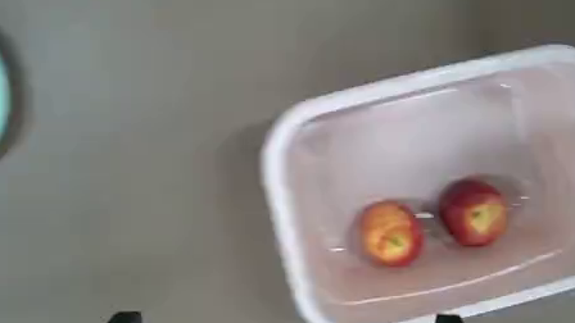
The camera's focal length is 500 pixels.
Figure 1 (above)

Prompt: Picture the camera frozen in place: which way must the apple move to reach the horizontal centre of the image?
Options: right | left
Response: left

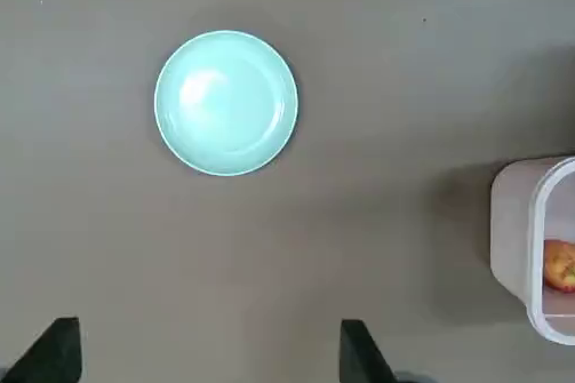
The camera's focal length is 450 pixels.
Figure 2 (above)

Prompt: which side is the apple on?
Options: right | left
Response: right

